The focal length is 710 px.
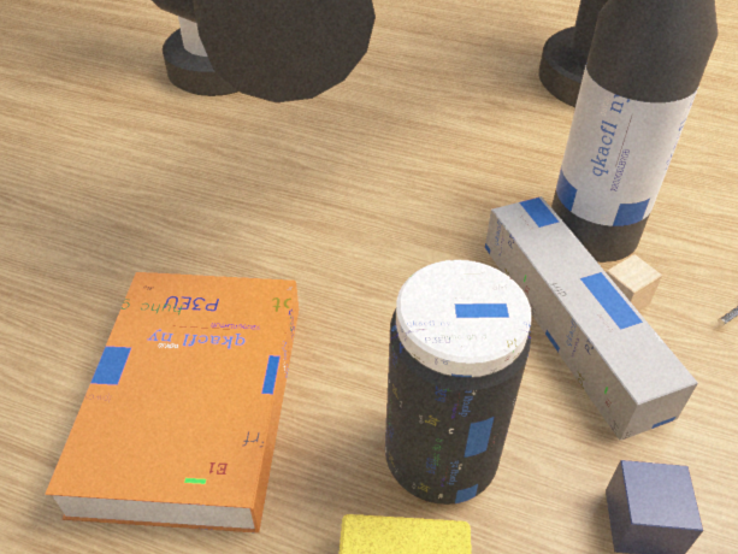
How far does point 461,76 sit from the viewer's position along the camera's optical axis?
2.500ft

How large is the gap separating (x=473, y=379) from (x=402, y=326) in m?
0.042

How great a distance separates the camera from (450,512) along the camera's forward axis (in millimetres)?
431

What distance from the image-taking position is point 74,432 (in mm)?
429

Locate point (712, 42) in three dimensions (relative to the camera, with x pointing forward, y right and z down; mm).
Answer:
(444, 216, -148)

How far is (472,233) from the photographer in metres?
0.595

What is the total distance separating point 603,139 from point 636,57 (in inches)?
2.59

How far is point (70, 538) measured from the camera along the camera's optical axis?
0.419 meters

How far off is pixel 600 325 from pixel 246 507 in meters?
0.251

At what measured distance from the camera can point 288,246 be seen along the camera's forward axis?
583 millimetres

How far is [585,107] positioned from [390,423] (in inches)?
10.30

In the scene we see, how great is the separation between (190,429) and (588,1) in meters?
0.537

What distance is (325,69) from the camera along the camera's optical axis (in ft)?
1.362

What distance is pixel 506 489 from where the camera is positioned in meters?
0.441

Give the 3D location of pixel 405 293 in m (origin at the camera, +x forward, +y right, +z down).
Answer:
(0.356, 0.018, 0.008)

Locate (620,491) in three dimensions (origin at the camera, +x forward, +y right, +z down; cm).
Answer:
(40.9, 14.3, 12.2)

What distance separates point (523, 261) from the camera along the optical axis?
1.719 ft
